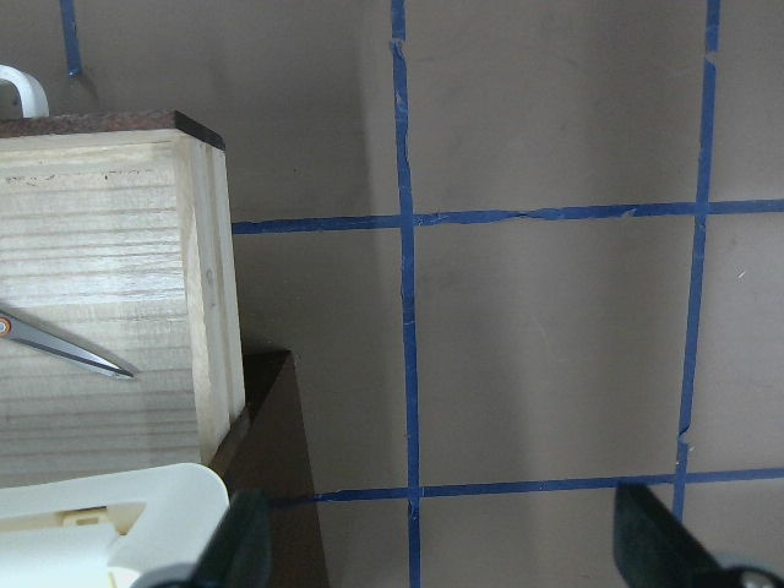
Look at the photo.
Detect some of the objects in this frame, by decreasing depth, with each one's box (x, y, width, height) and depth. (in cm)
- scissors: [0, 310, 134, 69], 34.0 cm
- white plastic device: [0, 65, 49, 53], 29.5 cm
- white plastic device: [0, 463, 228, 125], 22.9 cm

